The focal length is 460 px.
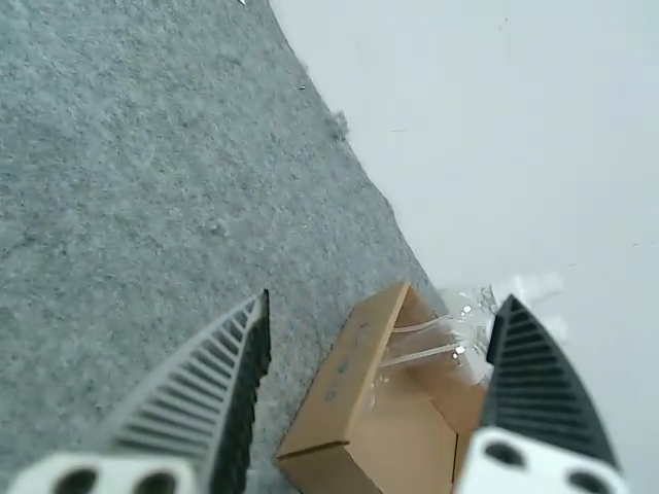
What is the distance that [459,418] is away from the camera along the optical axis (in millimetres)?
361

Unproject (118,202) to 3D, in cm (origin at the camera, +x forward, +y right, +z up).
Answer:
(23.6, -10.7, 2.4)

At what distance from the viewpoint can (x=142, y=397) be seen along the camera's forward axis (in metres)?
0.085

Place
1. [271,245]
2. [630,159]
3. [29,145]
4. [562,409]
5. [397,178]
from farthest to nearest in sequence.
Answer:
[397,178], [630,159], [271,245], [29,145], [562,409]

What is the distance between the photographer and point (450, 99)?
0.460 metres

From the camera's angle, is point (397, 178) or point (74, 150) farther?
point (397, 178)

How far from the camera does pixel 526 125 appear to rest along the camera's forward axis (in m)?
0.427

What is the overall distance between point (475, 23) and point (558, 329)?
30.3 centimetres

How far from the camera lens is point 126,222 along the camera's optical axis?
0.233m

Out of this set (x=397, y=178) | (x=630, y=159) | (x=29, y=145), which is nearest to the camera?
(x=29, y=145)

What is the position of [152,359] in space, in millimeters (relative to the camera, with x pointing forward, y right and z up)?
(207, -79, -49)

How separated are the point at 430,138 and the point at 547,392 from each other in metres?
0.422

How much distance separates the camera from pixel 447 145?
473 millimetres

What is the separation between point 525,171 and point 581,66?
0.097 m

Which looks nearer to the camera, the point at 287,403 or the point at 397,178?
the point at 287,403

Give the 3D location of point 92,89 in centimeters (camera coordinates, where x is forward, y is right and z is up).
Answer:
(25.5, -13.1, 8.8)

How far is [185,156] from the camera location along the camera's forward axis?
0.277 metres

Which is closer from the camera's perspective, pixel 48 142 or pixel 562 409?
pixel 562 409

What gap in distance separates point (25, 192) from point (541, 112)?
399 millimetres

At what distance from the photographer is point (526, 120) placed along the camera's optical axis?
427mm

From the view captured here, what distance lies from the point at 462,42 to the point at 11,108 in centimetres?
37.6

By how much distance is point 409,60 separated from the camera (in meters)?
0.473

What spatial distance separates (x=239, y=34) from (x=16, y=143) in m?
0.212
